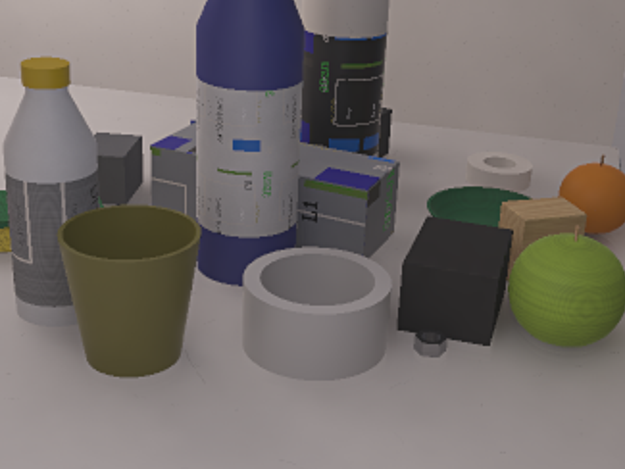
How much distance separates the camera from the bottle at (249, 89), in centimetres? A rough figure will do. About 69 cm.
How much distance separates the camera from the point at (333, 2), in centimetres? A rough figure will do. About 84 cm.
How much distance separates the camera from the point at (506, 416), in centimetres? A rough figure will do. About 61 cm.
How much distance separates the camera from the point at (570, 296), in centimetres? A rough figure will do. About 65 cm.
